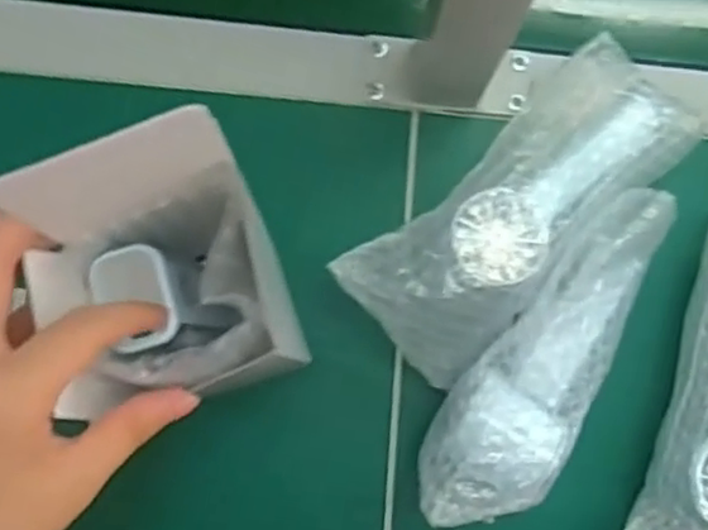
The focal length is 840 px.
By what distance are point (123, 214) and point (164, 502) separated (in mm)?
232

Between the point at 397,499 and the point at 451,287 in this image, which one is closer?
the point at 451,287

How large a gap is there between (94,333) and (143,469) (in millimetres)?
223

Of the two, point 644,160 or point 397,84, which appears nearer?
point 644,160

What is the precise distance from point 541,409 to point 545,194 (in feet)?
0.371

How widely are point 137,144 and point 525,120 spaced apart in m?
0.258

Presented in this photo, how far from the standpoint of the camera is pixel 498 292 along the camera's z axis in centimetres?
43.5

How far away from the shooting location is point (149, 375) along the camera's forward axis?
309 mm

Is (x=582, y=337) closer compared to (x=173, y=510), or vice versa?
(x=582, y=337)

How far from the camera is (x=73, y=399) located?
30.8 cm

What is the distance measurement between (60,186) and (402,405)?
10.51 inches

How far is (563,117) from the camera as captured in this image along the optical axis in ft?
1.510

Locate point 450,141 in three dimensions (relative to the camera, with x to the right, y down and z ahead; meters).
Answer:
(0.061, -0.077, 0.529)

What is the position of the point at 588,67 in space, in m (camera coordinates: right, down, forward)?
(0.131, -0.110, 0.469)

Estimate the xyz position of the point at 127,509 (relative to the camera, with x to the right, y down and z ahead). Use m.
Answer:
(-0.130, 0.141, 0.487)

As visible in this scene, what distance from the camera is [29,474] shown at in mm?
277

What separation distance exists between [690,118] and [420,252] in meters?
0.165

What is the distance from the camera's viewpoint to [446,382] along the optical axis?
463 mm

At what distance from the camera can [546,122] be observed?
0.460 metres

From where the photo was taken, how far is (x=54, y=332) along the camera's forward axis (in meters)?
0.292

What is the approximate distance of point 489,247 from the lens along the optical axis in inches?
17.12
